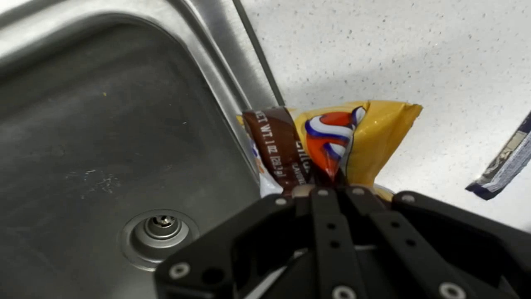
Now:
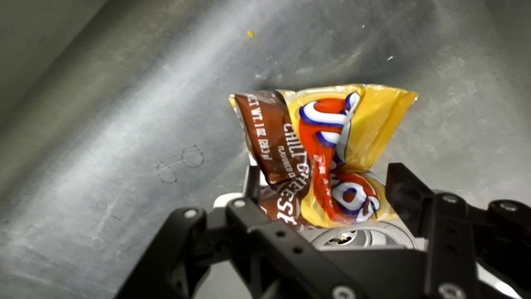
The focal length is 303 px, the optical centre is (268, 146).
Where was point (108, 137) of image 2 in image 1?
[0, 129]
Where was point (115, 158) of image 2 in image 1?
[1, 142]
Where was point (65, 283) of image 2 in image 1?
out of view
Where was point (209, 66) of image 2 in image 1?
[77, 104]
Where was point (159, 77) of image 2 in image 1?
[44, 103]
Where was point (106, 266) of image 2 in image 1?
out of view
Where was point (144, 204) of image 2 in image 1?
[16, 174]
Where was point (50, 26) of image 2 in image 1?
out of view
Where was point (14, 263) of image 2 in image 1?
out of view
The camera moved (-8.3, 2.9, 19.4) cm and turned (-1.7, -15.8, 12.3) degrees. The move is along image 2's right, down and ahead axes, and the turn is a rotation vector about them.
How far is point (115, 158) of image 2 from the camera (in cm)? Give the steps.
Match in image 1: (1, 142)
Lens distortion: small
Corrected for the turn = (1, 142) rotated by (1.7, 15.8, -12.3) degrees = (126, 174)
Shift in y = 174 − 158 = 16 px
Pixels from centre = 174 − 146 = 28 px
Depth = (focal length × move down − pixels from centre × move ahead) / shift = (303 × 2.9 − 28 × 19.4) / 16 = (878.7 − 543.2) / 16 = 335.5 / 16 = 21.0 cm
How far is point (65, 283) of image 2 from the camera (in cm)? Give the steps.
Match in image 1: out of view, so can't triangulate
Estimated depth ≈ 24.6 cm
